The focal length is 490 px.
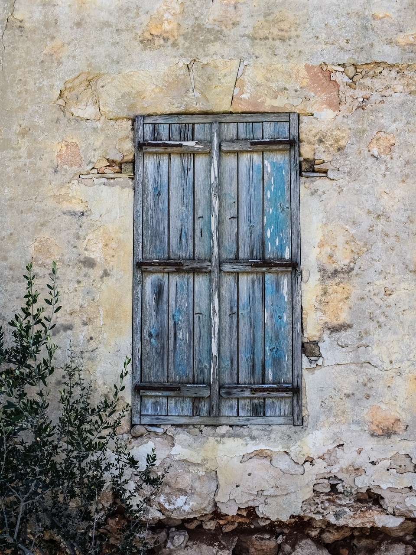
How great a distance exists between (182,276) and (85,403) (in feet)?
3.15

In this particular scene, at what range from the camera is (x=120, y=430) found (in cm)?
302

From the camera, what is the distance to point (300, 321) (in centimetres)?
304

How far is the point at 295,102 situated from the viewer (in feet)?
10.2

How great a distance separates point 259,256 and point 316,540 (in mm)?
1738

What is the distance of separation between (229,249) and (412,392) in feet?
4.61

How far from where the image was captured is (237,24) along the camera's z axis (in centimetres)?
314

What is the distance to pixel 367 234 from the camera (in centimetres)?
306

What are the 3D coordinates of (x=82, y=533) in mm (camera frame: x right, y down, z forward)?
(-711, 1456, 2809)

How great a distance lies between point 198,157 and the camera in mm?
3188

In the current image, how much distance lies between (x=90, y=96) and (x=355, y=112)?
169 centimetres

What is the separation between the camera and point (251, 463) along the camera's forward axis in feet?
9.72

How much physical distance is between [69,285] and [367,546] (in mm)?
2395

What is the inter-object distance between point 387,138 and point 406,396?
159 centimetres

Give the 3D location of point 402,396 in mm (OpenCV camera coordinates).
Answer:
(1173, 719, 2973)

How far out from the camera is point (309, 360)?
3.02 metres

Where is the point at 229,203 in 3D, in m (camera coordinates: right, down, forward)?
(0.14, -0.47, 3.16)

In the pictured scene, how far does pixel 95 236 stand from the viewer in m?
3.14
